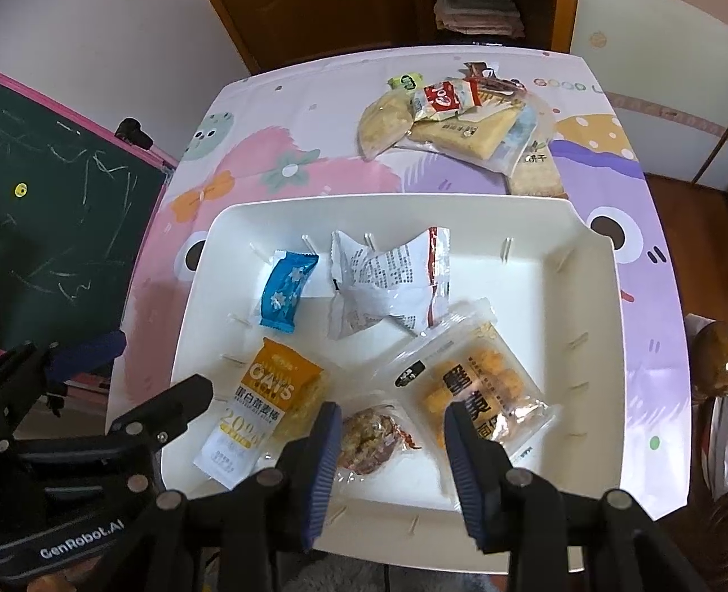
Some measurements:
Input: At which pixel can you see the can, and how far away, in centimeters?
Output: I don't see a can.
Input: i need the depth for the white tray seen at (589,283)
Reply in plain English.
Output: The camera is 22 centimetres from the white tray seen at (589,283).
